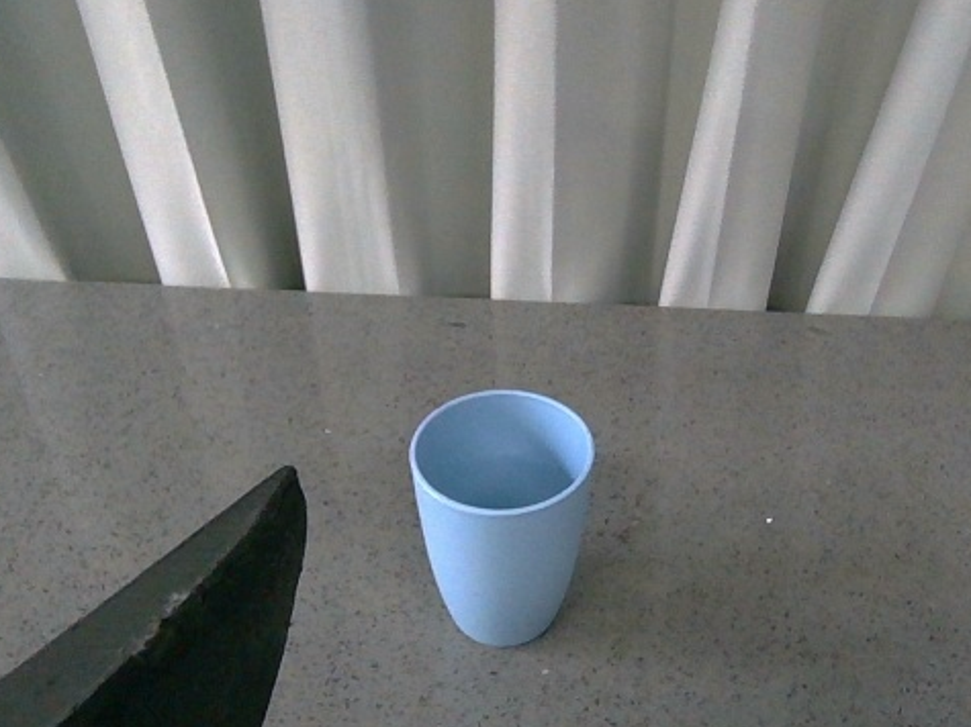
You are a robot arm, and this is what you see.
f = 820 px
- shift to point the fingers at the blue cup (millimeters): left 31 and down 147
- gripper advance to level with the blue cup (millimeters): 154
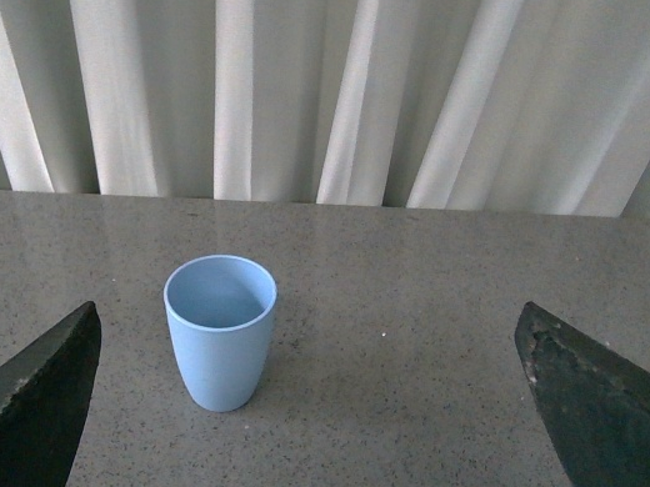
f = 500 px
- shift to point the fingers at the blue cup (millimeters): left 30 and down 148
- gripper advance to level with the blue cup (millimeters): 155
